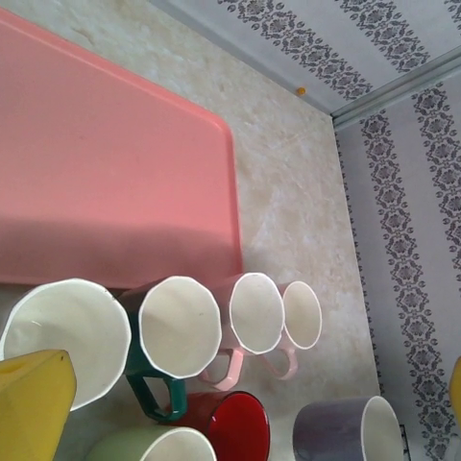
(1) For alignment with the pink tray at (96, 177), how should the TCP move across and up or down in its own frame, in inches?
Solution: left by 7.1, down by 2.1
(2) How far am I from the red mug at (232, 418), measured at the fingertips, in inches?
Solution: 13.2
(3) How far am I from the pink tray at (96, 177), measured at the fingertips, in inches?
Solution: 14.7
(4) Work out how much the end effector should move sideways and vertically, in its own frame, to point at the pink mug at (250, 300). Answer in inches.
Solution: left by 0.5, down by 6.9
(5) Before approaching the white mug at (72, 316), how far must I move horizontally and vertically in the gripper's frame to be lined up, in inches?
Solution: left by 5.6, down by 4.2
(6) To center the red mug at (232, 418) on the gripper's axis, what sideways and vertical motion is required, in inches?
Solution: left by 1.2, down by 10.6
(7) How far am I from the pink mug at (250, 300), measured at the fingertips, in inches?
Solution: 12.8
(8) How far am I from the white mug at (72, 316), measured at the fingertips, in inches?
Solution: 9.3
